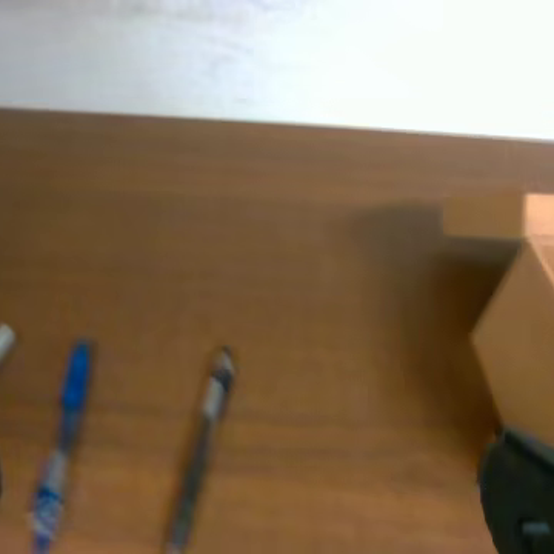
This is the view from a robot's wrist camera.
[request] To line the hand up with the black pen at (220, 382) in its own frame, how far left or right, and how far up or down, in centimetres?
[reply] The in-plane displacement from the gripper axis to the black pen at (220, 382) amounts to 1.8 centimetres to the left and 14.3 centimetres down.
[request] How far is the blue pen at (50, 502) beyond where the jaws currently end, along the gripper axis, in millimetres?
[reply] The remaining forward travel before the fingers are even with the blue pen at (50, 502) is 131 millimetres.
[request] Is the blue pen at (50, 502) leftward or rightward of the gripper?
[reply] With the gripper as reference, the blue pen at (50, 502) sits to the left.
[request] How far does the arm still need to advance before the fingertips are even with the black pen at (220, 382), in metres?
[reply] The forward offset of the black pen at (220, 382) from the gripper's fingertips along the tool axis is 0.206 metres.
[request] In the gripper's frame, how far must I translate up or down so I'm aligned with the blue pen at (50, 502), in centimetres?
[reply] The TCP, moving up or down in the tool frame to center on the blue pen at (50, 502), needs to go 17.3 centimetres down.
